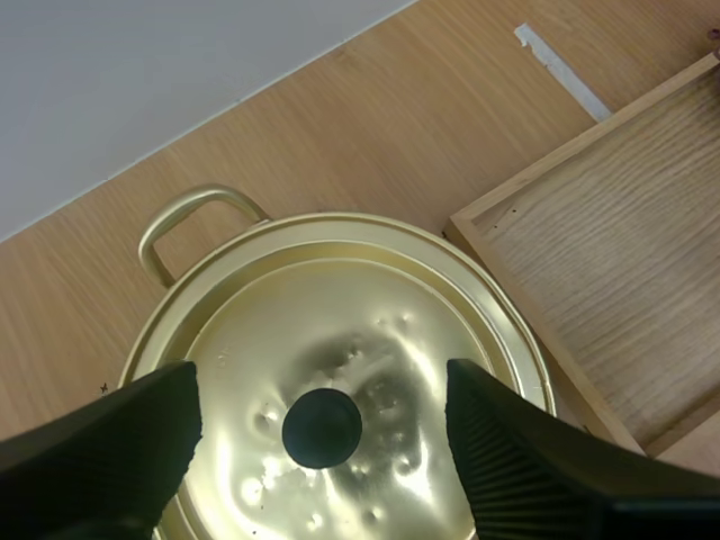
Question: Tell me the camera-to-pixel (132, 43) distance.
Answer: approx. 21.1 centimeters

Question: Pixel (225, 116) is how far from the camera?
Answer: approx. 28.5 centimeters

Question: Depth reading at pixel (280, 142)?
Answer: approx. 27.8 centimeters

